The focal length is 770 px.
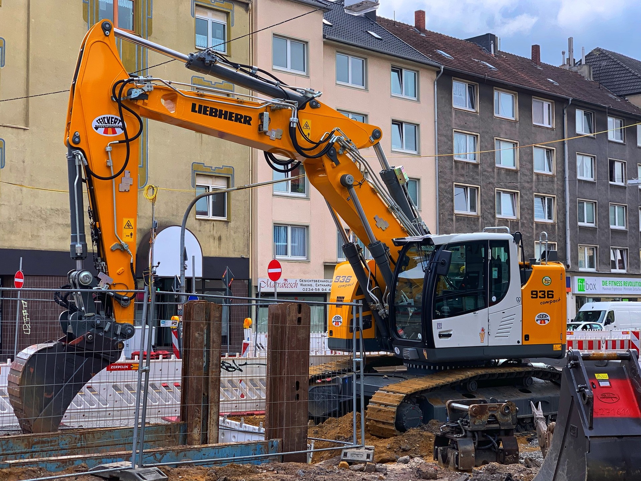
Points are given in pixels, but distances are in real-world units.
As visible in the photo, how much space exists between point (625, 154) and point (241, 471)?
42.1 metres

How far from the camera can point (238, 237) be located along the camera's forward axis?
2858cm

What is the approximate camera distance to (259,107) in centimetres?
1023

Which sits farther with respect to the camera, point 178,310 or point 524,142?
point 524,142

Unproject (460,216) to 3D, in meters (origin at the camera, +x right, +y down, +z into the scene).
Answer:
(6.59, -1.11, 35.97)

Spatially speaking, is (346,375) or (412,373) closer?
(346,375)

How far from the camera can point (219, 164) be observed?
92.4ft

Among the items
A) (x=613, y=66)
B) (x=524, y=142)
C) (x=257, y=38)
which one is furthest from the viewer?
(x=613, y=66)

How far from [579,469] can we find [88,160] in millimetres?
6064

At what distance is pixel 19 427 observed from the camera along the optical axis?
26.8 feet

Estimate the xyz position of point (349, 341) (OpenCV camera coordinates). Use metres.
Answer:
(0.42, 1.45, 11.00)

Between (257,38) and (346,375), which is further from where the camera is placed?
(257,38)

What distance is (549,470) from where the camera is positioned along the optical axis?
6742mm

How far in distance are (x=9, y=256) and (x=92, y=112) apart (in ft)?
53.4

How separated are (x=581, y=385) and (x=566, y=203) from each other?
36112 mm

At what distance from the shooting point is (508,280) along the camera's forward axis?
11.7m

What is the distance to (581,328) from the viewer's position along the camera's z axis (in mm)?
34500

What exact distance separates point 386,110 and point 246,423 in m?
24.4

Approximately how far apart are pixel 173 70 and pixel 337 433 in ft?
65.1

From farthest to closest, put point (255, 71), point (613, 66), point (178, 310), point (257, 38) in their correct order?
point (613, 66), point (257, 38), point (255, 71), point (178, 310)

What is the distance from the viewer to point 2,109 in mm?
23703

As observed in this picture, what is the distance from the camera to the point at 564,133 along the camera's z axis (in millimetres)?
40969

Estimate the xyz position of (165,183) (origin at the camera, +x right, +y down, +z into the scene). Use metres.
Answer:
(-5.45, -1.98, 26.84)
